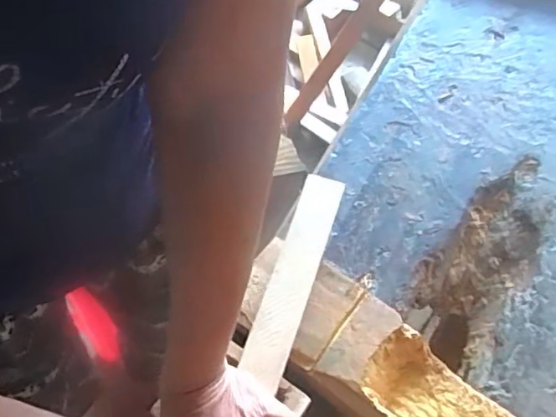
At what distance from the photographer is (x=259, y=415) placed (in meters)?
0.417

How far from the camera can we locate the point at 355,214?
0.619 meters

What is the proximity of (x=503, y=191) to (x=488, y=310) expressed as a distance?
0.132 m

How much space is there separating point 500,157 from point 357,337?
295 millimetres

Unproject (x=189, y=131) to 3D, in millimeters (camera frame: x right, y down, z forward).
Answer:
(-49, -42, 314)

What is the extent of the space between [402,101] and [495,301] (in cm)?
24.7

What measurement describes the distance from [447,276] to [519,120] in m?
0.215

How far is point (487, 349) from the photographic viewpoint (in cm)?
58.7

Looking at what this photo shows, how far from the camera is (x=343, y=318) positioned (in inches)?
20.15

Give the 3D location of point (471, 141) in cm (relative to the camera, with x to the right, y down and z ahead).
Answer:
(21.4, -7.5, 67.9)

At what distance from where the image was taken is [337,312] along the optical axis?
51.4 centimetres

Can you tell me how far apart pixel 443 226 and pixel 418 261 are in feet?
0.166

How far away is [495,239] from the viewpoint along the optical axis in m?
0.641

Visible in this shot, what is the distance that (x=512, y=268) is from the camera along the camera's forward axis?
0.630 meters

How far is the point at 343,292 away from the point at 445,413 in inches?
5.17

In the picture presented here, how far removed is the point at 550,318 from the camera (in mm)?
580

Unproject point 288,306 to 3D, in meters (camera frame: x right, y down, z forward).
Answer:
(0.006, 0.082, 0.487)

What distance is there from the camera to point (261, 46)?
11.20 inches
